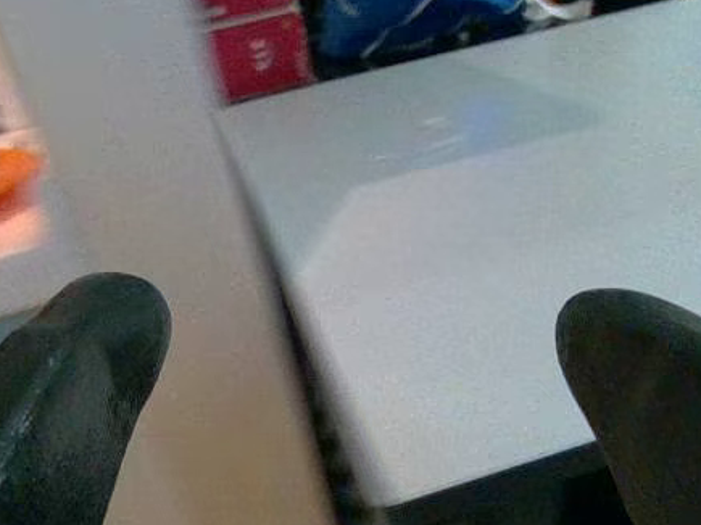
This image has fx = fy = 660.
Relative to the camera, the point at 228,487 sits at a depth of 41.3cm.
Measured from the camera, the closer of the point at 110,374 and the point at 671,250 is the point at 110,374.
The point at 376,190 has a depth from the camera of 49.5cm.
In the depth comparison of the point at 669,483 and the point at 416,189, the closer one is the point at 669,483.
The distance from the camera to the point at 347,340 is 32.7cm.
The estimated distance from the point at 416,189 to the point at 669,483 is 41.4cm.
